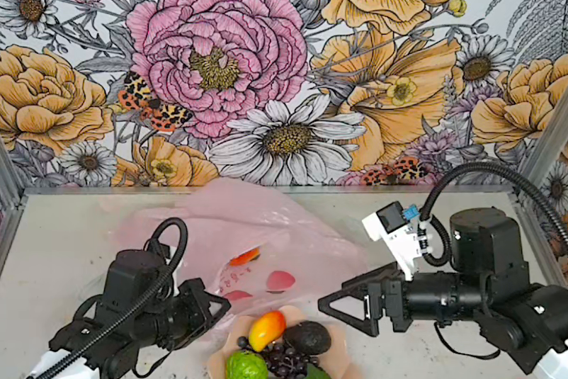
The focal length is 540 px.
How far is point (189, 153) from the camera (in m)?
1.212
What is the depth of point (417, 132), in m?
1.173
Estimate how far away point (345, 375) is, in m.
0.908
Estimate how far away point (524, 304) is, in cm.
52.6
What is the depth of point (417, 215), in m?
0.637
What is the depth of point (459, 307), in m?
0.603
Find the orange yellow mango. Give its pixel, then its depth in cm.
(267, 328), 92.0 cm
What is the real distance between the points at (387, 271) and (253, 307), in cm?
37.8
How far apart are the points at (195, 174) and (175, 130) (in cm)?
13.2
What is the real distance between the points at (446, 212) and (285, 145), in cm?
40.3
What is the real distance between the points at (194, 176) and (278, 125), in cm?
24.1
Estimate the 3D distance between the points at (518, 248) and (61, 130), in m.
0.952
